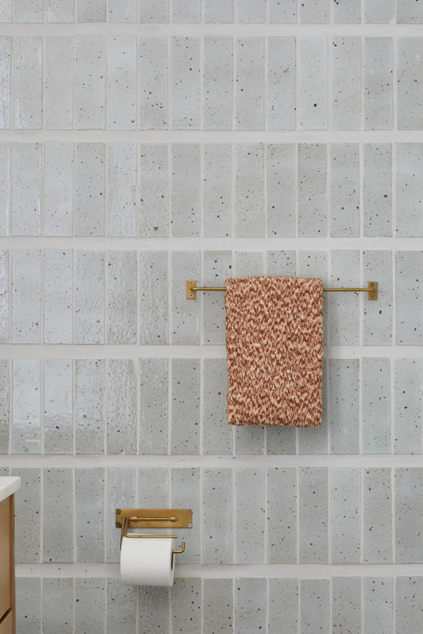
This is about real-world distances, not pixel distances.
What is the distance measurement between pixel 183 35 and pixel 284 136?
0.33m

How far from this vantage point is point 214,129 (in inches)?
79.3

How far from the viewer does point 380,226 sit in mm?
2019

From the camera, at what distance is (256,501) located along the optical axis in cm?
195

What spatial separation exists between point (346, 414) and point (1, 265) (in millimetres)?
897

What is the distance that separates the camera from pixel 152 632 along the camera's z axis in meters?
1.91

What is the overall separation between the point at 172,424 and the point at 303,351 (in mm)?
356

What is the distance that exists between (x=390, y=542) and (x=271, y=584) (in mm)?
301

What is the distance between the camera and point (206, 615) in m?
1.92

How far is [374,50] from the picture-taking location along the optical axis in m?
2.05

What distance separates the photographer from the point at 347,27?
2.05m

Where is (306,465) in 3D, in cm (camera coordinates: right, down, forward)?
(23, 36, 196)

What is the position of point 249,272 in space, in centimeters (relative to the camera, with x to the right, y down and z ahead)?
(9, -10, 199)

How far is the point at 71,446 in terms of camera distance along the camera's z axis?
1.95 m

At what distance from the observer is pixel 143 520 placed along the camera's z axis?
1.93 meters

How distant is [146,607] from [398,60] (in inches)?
56.3

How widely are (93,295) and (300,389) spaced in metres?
0.54

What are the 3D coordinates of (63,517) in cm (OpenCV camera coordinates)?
(-35, 48, 193)
